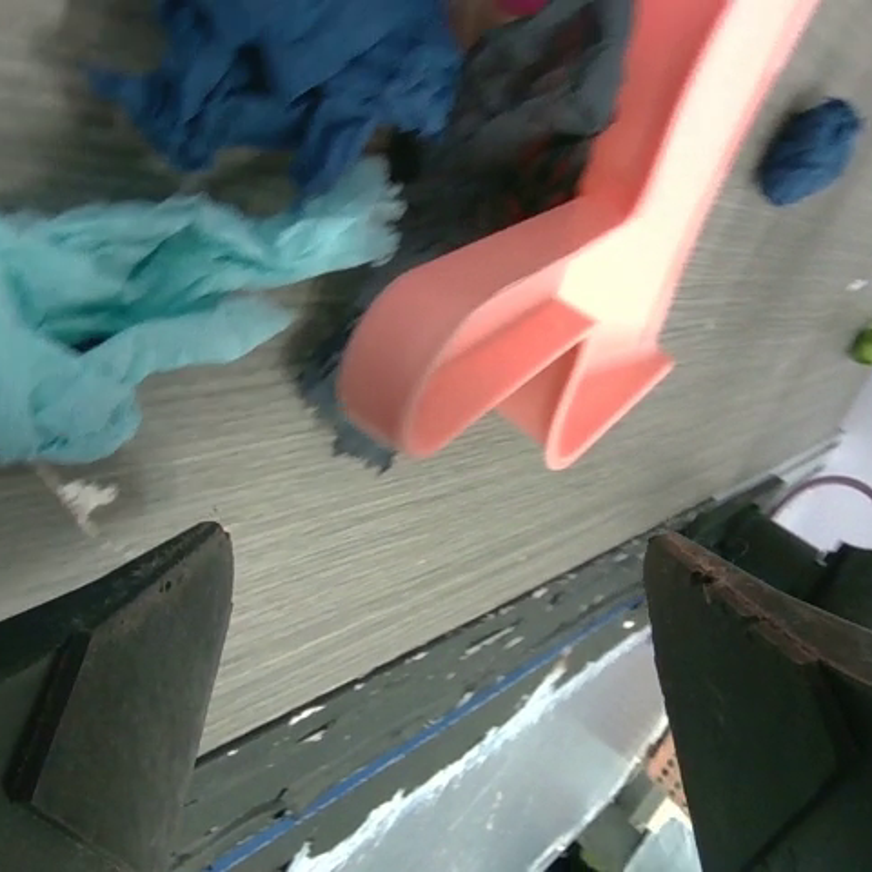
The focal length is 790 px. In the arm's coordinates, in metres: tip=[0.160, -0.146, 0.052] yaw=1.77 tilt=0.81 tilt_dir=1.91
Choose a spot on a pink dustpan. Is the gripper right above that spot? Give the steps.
Pink dustpan: pixel (515, 327)
Spot straight below the gripper: (292, 425)
Error right in the picture ≈ 0.028 m
Error up in the picture ≈ 0.030 m
Picture right, in the arm's axes = (cos(yaw), sin(yaw)) = (cos(1.77), sin(1.77)) = (-0.198, 0.980)
Picture up, in the arm's axes = (-sin(yaw), cos(yaw)) = (-0.980, -0.198)
Move = error right × picture right + error up × picture up = 0.028 × (-0.198, 0.980) + 0.030 × (-0.980, -0.198) = (-0.035, 0.021) m
Target = tip + move = (0.160, -0.146) + (-0.035, 0.021) = (0.125, -0.125) m
Length of the move = √((-0.035)² + 0.021²) = 0.041 m
Lined up (within 0.02 m)? 0.041 ≥ 0.02, so no
